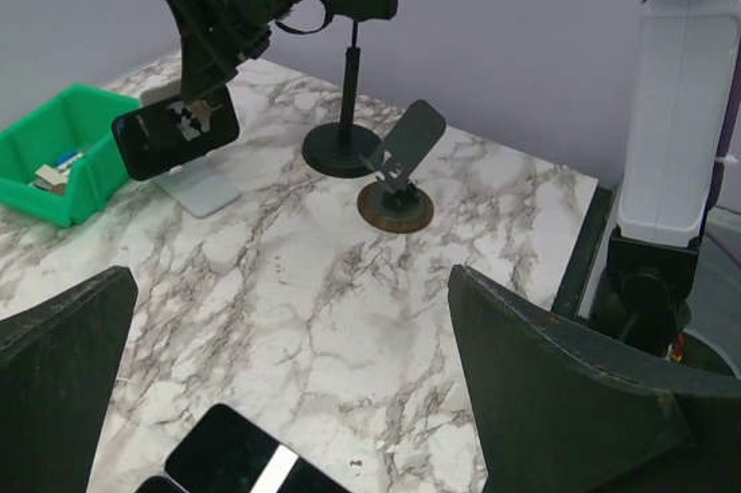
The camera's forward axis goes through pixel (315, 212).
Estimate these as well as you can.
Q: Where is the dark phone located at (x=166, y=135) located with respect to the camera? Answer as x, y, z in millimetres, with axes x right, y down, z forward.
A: (-167, -87, 591)
